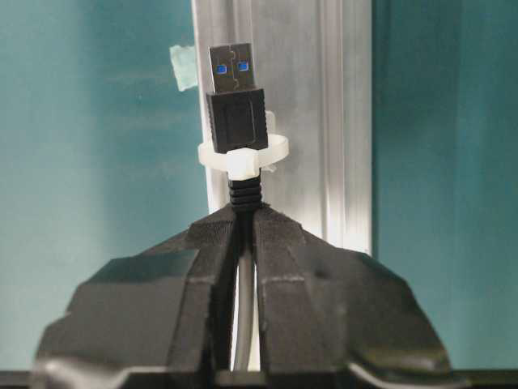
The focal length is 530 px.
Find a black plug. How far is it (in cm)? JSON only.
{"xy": [236, 103], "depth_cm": 15.2}
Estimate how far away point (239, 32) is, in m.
0.175
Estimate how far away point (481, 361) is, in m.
0.247
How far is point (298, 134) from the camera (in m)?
0.185
